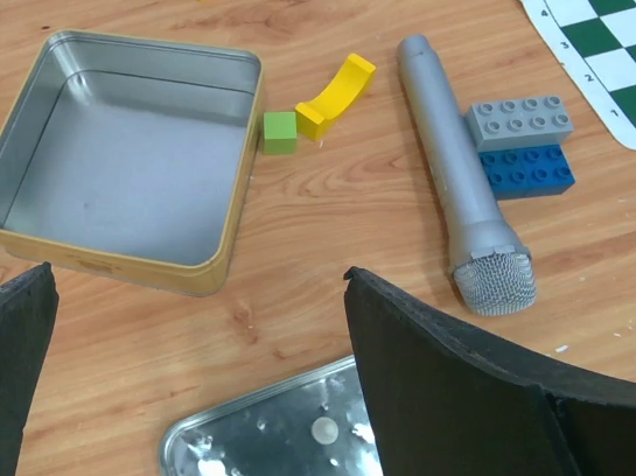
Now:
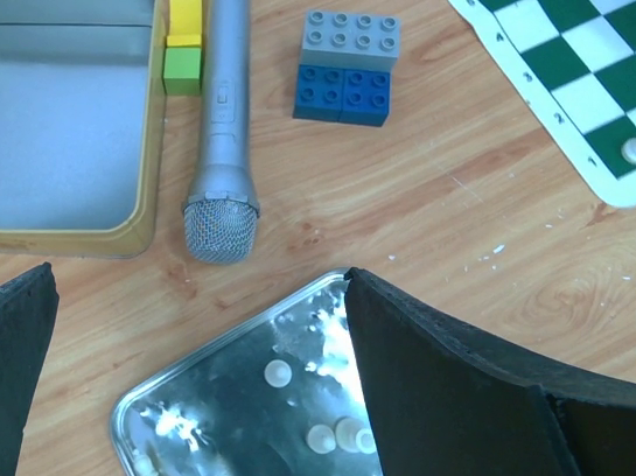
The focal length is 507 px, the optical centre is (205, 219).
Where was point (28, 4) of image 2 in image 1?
[147, 60]
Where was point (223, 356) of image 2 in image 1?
[274, 404]
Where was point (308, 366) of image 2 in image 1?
[355, 429]
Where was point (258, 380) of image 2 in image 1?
[304, 434]
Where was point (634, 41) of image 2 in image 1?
out of view
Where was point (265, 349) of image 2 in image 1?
[315, 405]
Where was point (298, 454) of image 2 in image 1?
out of view
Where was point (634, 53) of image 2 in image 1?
out of view
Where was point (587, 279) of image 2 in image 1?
out of view
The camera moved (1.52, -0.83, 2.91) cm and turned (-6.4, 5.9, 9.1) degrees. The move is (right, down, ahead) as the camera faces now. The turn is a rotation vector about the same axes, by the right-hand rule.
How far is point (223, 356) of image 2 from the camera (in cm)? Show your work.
In image 1: (274, 404)
Lens distortion: small
Corrected for the turn = (274, 404) rotated by (6.4, -5.9, -9.1) degrees = (243, 332)
Shift in y = 332 - 356 = -24 px
Pixels from centre = 332 - 219 = 113 px
Depth = (focal length * move down - pixels from centre * move ahead) / shift = (507 * (-0.83) - 113 * 2.91) / (-24) = (-420.81 - 328.83) / (-24) = -749.64 / (-24) = 31.2 cm
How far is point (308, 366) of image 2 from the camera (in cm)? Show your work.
In image 1: (355, 429)
Lens distortion: small
Corrected for the turn = (355, 429) rotated by (6.4, -5.9, -9.1) degrees = (320, 341)
Shift in y = 341 - 366 = -25 px
Pixels from centre = 341 - 219 = 122 px
Depth = (focal length * move down - pixels from centre * move ahead) / shift = (507 * (-0.83) - 122 * 2.91) / (-25) = (-420.81 - 355.02) / (-25) = -775.83 / (-25) = 31.0 cm
